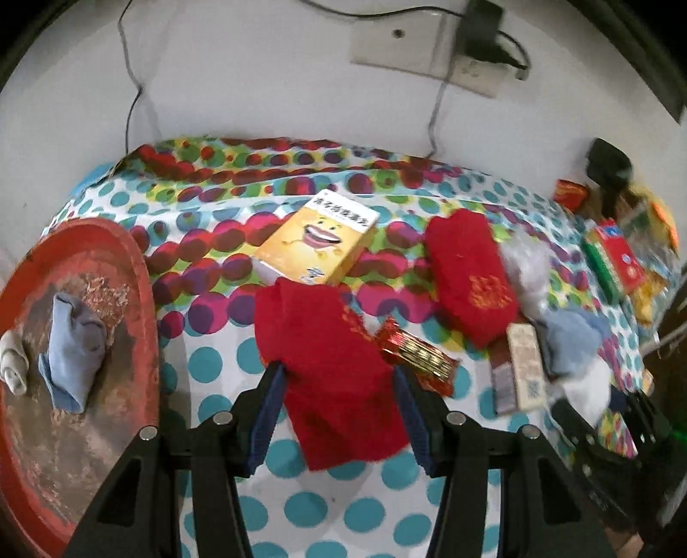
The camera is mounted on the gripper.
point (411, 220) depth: 0.231 m.
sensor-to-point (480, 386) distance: 0.158 m.
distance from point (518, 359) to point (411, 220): 0.152 m.
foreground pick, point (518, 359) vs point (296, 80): Point (518, 359).
